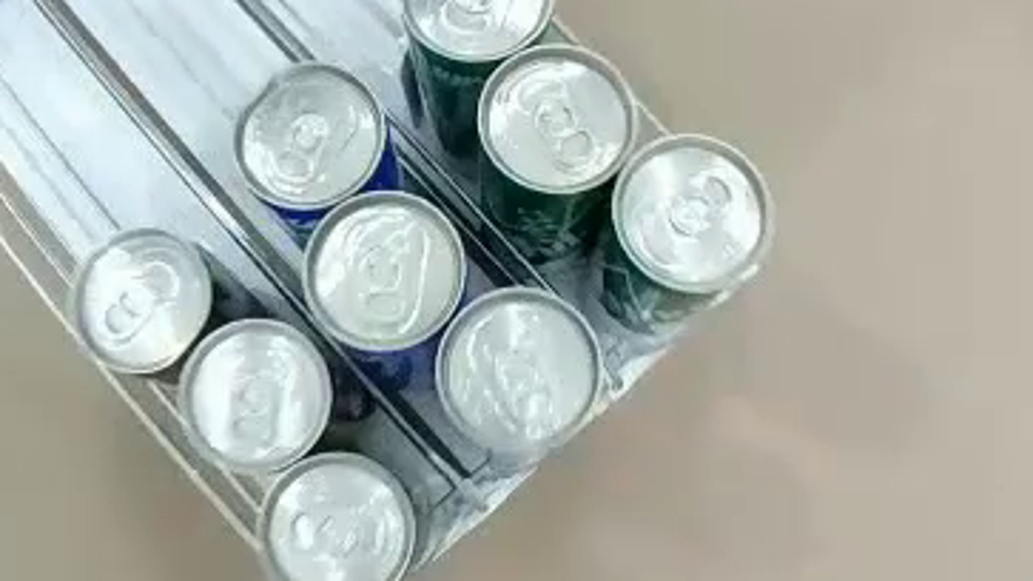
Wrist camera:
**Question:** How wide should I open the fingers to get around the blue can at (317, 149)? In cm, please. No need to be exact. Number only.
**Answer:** 5

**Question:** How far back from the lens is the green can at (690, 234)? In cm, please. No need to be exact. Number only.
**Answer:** 32

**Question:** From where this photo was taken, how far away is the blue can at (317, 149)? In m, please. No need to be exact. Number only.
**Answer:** 0.33

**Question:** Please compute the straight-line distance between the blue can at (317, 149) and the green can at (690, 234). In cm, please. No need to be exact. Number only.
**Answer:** 12

